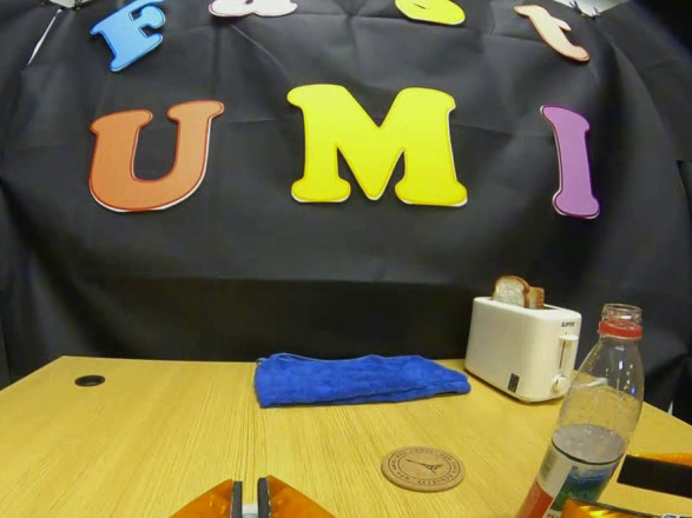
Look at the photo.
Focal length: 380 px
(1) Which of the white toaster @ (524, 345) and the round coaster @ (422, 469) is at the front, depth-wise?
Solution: The round coaster is nearer.
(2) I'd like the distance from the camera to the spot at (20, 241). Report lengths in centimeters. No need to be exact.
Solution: 63cm from the camera.
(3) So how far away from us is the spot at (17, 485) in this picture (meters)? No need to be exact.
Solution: Maybe 0.18m.
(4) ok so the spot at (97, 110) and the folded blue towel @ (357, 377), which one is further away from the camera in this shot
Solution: The farther one is the spot at (97, 110).
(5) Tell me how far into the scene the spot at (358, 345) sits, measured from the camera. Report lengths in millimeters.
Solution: That's 700mm.
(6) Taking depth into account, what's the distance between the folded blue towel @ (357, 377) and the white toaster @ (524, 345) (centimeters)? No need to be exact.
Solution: Estimated: 27cm.
